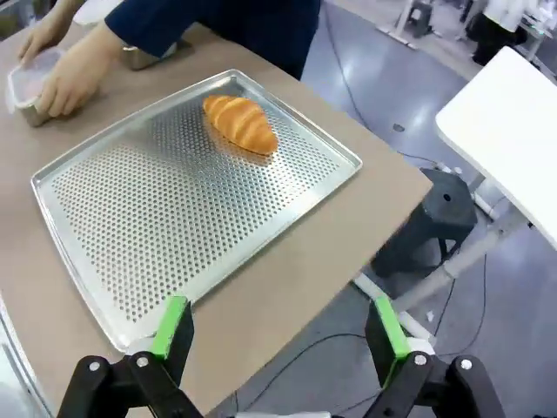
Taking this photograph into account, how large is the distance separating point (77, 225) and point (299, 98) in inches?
16.21

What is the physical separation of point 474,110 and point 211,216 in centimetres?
66.2

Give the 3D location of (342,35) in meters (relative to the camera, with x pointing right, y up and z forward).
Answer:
(0.594, 1.687, 2.587)

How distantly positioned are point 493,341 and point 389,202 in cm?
136.3

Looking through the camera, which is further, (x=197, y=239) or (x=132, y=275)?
(x=197, y=239)

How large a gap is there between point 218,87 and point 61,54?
1.157 ft

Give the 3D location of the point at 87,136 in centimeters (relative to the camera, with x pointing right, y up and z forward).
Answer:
(-30.7, 12.6, 43.0)

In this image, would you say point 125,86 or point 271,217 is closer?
point 271,217

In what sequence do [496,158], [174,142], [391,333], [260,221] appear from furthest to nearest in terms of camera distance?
1. [496,158]
2. [174,142]
3. [260,221]
4. [391,333]

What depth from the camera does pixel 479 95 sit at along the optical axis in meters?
0.682

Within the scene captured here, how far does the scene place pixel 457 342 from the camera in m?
1.208

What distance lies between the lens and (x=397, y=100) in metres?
2.121

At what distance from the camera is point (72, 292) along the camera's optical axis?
30.4cm

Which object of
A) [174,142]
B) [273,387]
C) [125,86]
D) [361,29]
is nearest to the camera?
[174,142]

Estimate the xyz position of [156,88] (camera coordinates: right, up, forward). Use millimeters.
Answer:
(-220, 227, 505)

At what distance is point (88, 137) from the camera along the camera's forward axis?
16.89 inches

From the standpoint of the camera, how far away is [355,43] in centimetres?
253.0

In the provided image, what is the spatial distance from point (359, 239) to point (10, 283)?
46.1cm

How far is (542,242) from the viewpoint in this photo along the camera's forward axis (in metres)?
1.605

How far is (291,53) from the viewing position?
0.699 m

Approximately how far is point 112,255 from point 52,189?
157 mm

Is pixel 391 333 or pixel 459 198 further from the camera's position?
pixel 459 198

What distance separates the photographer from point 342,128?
50.5 centimetres
